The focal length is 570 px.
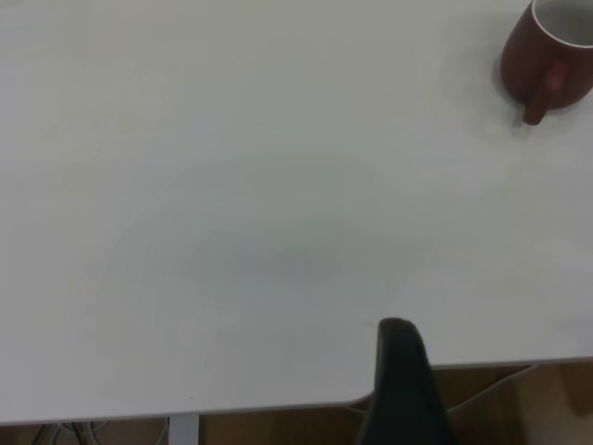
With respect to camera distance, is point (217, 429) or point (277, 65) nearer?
point (277, 65)

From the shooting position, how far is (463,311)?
48.3 cm

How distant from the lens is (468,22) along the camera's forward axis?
621 mm

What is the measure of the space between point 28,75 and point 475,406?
1.090m

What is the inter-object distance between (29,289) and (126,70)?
0.797 feet

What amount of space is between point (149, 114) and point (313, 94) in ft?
0.542

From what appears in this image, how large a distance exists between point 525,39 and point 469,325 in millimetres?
269

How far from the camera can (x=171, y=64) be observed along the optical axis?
0.593 m

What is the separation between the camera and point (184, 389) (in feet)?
1.490

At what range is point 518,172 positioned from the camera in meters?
0.542

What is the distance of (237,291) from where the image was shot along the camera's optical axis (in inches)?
19.25

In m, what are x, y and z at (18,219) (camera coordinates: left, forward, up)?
(0.255, 0.516, 0.009)

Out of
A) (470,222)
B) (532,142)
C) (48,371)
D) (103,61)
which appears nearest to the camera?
(48,371)

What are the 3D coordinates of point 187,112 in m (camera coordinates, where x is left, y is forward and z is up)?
(0.115, 0.568, 0.117)

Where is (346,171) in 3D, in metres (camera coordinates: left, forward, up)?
(-0.041, 0.541, 0.056)

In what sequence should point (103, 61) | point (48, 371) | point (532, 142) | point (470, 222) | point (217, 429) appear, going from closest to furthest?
point (48, 371), point (470, 222), point (532, 142), point (103, 61), point (217, 429)

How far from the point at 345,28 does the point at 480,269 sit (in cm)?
30.0

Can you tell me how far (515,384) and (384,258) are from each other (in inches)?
36.67

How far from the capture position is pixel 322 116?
1.862ft

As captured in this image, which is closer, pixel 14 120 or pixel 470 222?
pixel 470 222

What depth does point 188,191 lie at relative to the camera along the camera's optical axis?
1.739 feet

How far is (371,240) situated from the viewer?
0.511 metres
